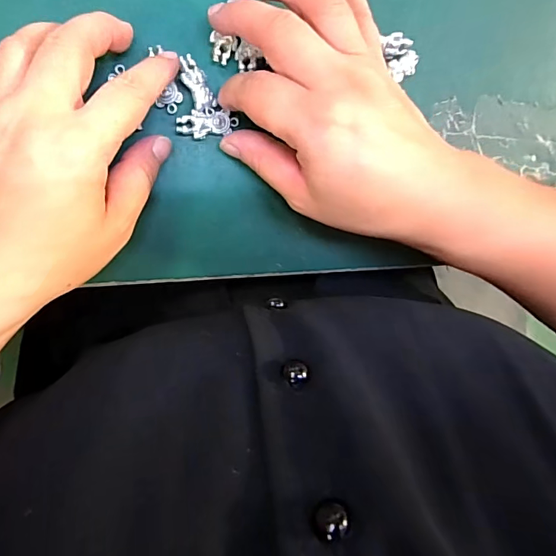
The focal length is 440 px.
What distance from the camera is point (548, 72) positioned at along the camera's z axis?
0.280 meters

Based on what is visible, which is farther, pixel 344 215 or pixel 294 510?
pixel 344 215

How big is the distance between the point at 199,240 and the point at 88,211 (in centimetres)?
8.2

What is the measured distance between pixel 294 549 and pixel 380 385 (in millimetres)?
62

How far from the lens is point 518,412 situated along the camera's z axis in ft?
0.578

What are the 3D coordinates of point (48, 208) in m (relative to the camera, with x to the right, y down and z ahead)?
(-0.089, -0.027, 0.161)

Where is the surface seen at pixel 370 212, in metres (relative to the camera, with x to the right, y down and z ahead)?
(0.040, -0.031, 0.199)

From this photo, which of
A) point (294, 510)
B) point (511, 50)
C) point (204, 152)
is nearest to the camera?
point (294, 510)

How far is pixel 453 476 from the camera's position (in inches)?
6.18

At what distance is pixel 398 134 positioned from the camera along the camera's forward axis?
0.193 metres

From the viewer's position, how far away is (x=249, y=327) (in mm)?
188

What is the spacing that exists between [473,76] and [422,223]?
0.126 metres

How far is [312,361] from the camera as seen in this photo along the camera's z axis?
6.81 inches

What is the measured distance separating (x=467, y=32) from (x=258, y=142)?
0.153m

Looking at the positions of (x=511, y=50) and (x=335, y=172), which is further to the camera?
(x=511, y=50)

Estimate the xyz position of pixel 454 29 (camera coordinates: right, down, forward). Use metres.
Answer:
(0.103, -0.149, 0.257)

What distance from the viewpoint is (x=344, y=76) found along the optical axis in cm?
18.0

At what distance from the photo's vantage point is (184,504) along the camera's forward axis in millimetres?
143

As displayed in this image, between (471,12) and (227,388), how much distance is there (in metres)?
0.255

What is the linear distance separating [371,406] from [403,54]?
19.1 centimetres

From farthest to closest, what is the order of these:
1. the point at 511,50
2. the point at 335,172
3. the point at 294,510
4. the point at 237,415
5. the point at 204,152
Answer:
the point at 511,50
the point at 204,152
the point at 335,172
the point at 237,415
the point at 294,510

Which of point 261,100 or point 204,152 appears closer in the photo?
point 261,100

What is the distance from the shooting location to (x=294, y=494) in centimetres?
14.2
